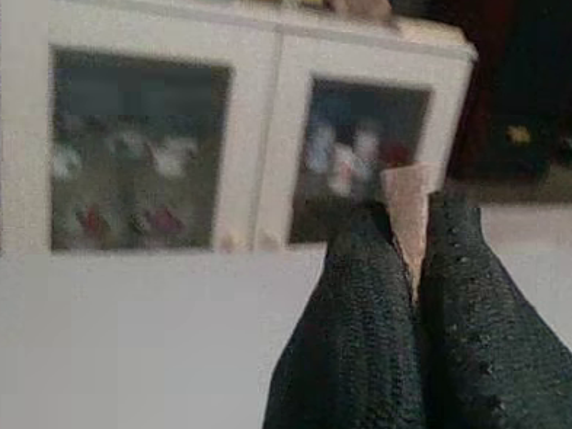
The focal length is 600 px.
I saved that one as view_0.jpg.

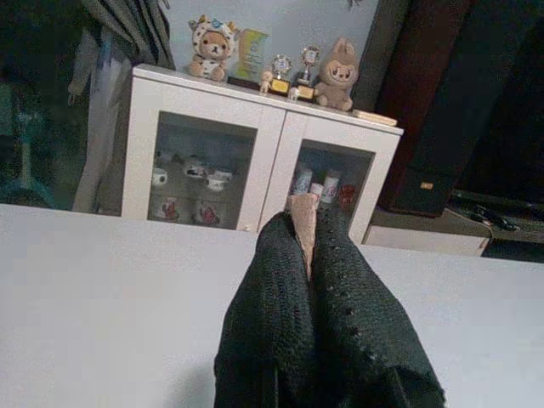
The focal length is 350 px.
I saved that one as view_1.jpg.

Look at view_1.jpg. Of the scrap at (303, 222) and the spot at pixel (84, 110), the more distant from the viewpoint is the spot at pixel (84, 110).
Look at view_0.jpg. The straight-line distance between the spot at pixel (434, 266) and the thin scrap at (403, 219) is 1.0 cm.
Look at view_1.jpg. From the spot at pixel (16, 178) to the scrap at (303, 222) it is 136.6 cm.
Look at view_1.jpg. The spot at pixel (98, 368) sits 25.2 cm from the camera.
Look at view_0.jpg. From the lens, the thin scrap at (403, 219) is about 8.3 cm away.
